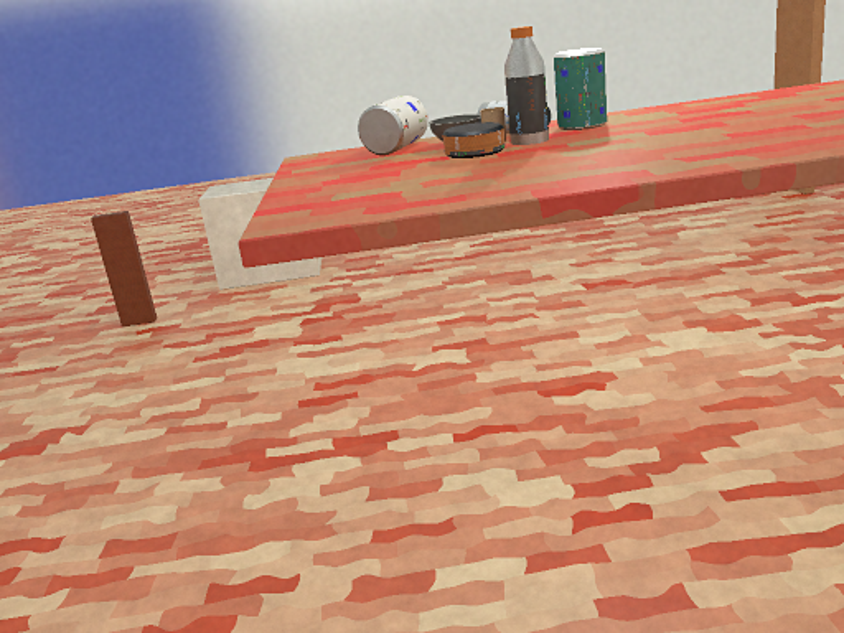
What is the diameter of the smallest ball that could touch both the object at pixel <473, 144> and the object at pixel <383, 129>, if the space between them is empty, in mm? 72
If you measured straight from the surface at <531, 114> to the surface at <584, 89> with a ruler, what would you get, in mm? 109
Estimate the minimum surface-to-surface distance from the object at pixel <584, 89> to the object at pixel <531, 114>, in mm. 52
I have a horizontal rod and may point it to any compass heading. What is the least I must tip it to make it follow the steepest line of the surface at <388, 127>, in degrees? 90
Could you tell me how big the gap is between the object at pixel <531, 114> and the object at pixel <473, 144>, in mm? 18
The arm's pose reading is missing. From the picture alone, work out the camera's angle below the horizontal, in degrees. 21
